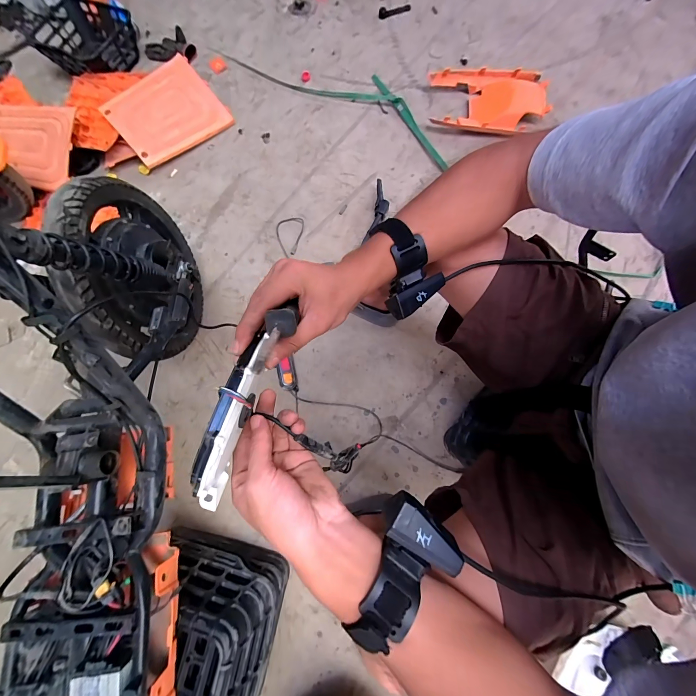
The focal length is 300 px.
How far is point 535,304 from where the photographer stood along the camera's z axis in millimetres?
367

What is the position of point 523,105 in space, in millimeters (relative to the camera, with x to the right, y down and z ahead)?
(563, -778, 948)

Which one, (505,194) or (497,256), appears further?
(497,256)

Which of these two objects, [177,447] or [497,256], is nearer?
[497,256]

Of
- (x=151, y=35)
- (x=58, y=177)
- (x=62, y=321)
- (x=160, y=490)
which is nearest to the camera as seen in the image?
(x=62, y=321)

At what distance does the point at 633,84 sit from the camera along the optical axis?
100.5 centimetres

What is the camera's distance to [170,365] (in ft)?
2.630

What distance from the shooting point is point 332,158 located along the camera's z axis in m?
0.967

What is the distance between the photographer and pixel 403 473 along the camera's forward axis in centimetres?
70.6

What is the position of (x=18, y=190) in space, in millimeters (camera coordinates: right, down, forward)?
(-938, -448, 841)

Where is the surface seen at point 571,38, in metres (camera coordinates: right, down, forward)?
(0.819, -1.132, 1.079)

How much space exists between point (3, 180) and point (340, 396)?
42.65 inches

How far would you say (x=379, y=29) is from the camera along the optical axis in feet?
3.703

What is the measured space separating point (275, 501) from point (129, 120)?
1.271 meters

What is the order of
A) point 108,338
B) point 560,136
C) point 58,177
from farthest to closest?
point 58,177 → point 108,338 → point 560,136

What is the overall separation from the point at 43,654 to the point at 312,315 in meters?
0.652

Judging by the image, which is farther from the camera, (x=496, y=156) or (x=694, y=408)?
(x=496, y=156)

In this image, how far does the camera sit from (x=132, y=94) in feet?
3.070

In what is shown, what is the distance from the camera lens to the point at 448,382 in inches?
29.60

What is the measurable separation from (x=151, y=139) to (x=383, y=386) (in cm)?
108.0

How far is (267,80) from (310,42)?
249 mm

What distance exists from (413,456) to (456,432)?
0.134 meters

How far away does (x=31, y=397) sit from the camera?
80.7 cm
